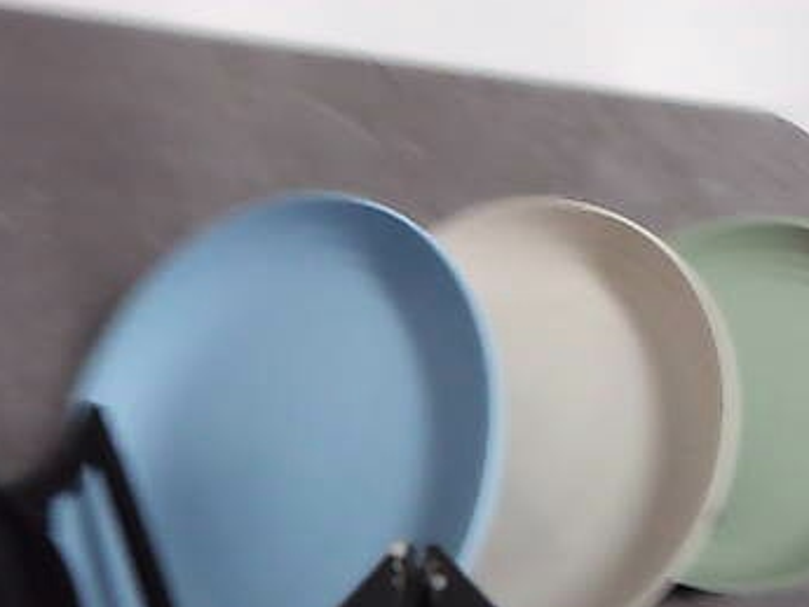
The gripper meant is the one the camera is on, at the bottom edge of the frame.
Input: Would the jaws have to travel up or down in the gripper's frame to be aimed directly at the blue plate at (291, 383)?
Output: Move down.
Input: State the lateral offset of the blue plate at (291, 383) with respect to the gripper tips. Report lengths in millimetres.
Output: From here, 47 mm to the left.
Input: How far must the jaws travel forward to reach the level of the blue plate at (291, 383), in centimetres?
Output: Roughly 25.8 cm.
